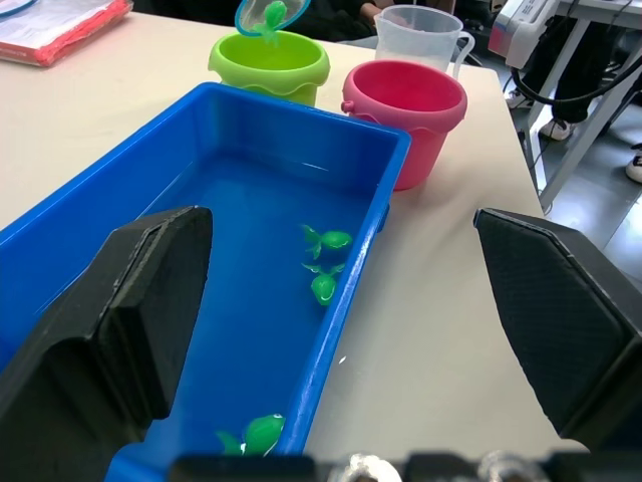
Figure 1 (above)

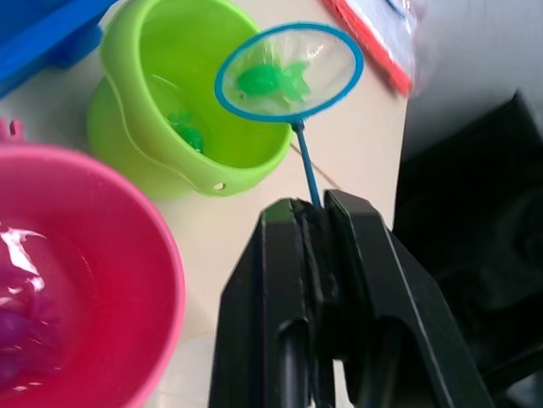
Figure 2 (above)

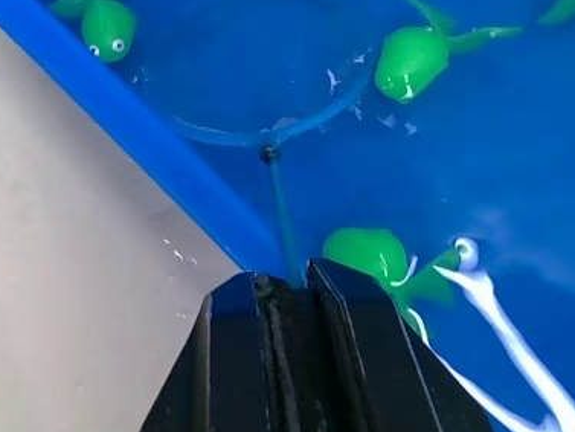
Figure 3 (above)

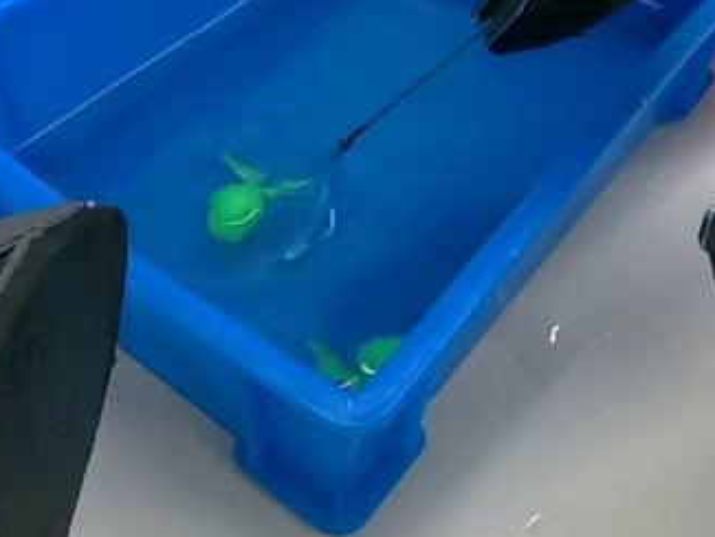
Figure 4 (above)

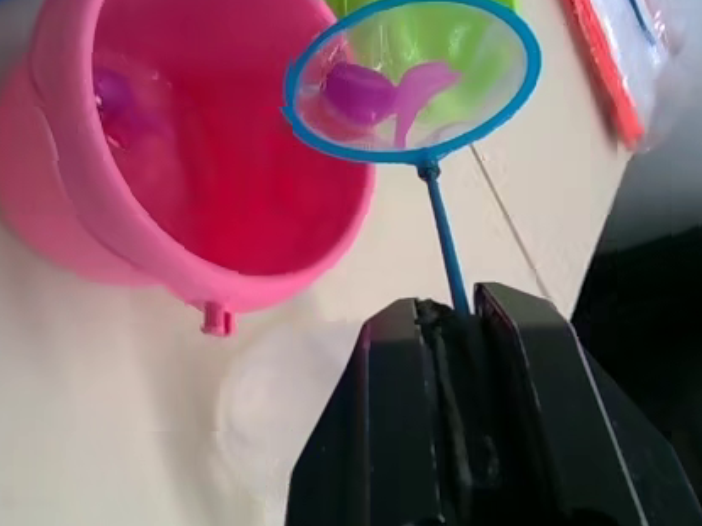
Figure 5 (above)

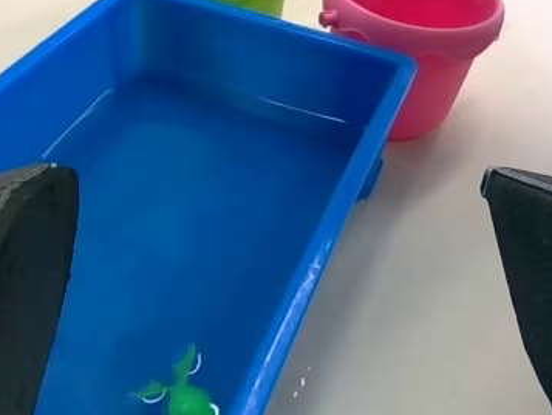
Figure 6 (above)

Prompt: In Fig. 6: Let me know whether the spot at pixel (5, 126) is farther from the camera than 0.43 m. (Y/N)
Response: N

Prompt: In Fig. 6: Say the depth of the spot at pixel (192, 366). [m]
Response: 0.254 m

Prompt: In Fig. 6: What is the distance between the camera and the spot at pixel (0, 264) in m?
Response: 0.063 m

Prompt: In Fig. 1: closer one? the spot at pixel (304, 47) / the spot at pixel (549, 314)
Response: the spot at pixel (549, 314)

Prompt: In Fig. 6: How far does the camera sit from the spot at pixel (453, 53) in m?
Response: 0.338 m

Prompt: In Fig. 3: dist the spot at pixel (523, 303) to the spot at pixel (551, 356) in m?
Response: 0.014 m

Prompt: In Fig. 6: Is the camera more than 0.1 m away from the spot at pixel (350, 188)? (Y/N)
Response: Y

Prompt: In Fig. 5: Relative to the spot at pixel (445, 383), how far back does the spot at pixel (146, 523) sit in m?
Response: 0.177 m

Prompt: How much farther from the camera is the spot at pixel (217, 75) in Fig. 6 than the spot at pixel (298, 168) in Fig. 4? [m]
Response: 0.063 m

